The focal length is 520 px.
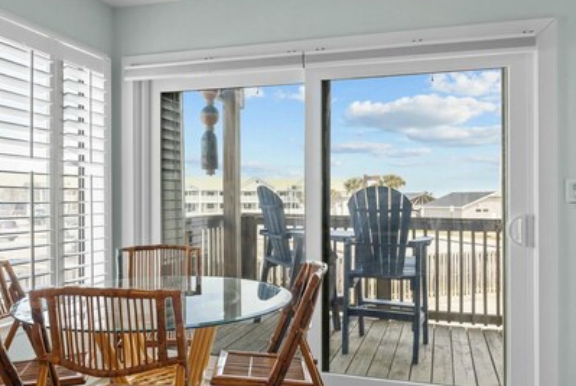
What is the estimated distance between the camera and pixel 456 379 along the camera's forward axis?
9.78 feet

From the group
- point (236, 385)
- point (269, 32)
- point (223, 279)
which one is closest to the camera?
point (236, 385)

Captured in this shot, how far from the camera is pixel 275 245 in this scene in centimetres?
337

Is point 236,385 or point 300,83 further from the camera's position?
point 300,83

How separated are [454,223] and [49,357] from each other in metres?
2.22

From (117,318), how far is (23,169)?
4.87 ft

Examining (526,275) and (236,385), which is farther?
(526,275)

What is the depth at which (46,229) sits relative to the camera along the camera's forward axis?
9.35 ft

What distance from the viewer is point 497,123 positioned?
9.67 ft

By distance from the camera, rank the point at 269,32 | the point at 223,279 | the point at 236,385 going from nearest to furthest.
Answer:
the point at 236,385 → the point at 223,279 → the point at 269,32

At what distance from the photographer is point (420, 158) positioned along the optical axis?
3055 mm

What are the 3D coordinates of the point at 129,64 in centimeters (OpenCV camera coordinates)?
(-106, -86, 348)

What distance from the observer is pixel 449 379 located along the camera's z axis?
9.80 ft

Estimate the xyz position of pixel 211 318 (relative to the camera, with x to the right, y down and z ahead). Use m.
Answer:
(-0.27, 0.45, 1.85)

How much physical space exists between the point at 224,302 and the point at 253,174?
1386 millimetres

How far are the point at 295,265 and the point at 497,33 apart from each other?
5.74 feet

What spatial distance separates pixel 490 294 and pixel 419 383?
65 cm

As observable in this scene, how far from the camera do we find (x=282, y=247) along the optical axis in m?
3.35

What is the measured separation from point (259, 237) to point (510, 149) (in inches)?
62.1

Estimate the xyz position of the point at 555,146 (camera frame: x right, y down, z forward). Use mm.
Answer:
(1370, -237, 2739)

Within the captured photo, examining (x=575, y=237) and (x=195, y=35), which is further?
(x=195, y=35)

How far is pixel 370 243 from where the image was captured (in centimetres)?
315

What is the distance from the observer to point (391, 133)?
3108mm
